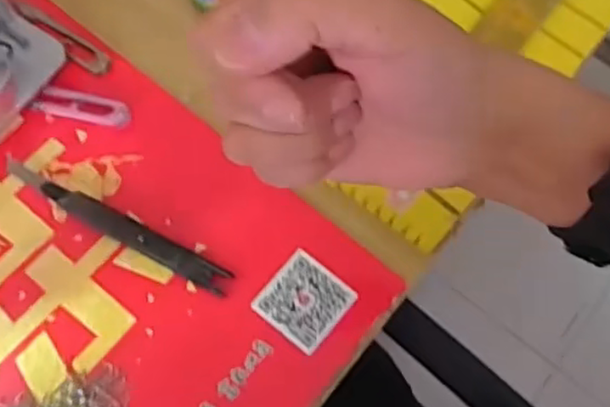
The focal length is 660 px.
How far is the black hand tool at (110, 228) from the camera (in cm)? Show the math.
Opposite edges: (7, 166), (226, 286)
Actual span parallel to the image plane: about 17.0 cm
Span in the image = sqrt((226 - 7)^2 + (286 - 166)^2) = 250 px
Distance from the camera = focal length * actual span / span in the image = 660 * 17.0 / 250 = 44.9 cm
